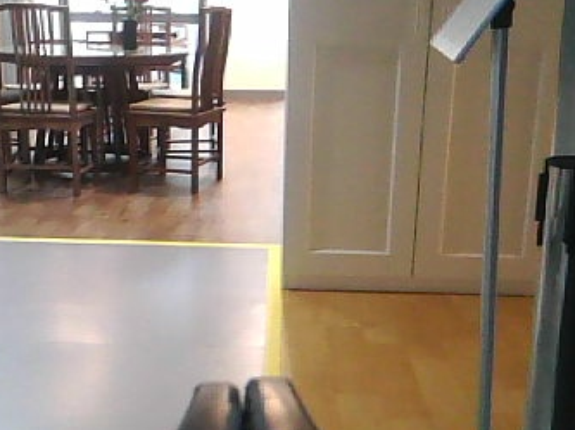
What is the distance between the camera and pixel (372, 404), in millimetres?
2341mm.
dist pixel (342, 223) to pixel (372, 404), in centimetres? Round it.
102cm.
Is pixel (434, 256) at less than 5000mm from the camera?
Yes.
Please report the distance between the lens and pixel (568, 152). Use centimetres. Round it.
112cm.
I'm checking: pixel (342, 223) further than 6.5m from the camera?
No.
